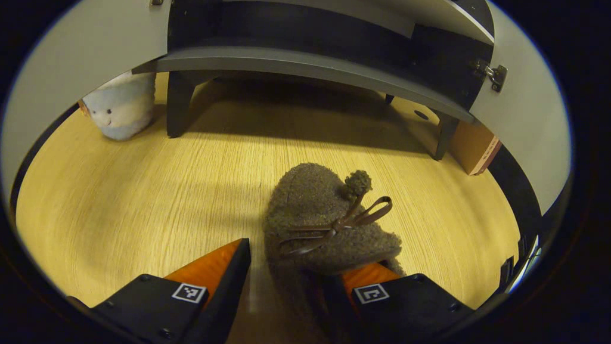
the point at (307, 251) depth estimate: 10.5 centimeters
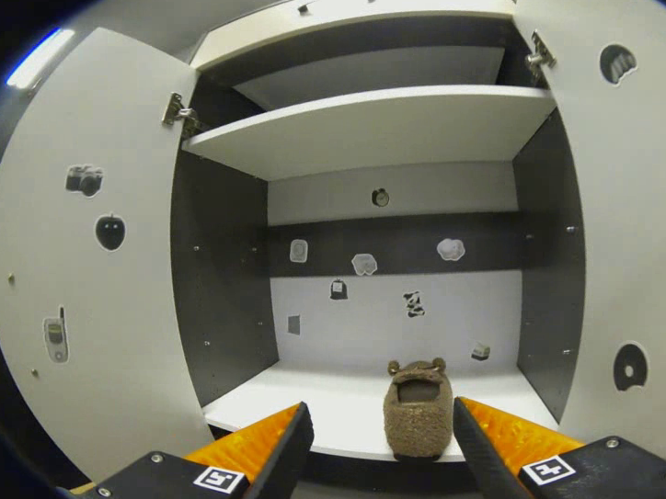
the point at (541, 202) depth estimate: 34.0 centimeters
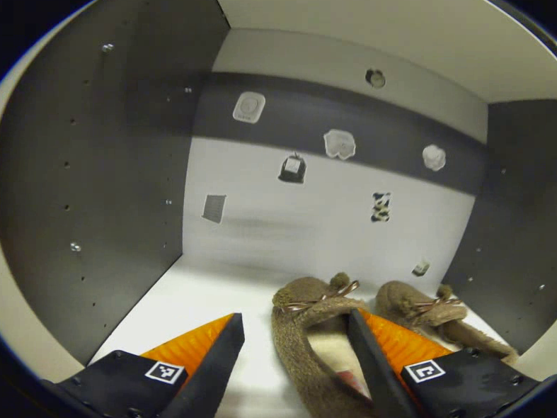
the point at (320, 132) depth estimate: 28.9 centimeters
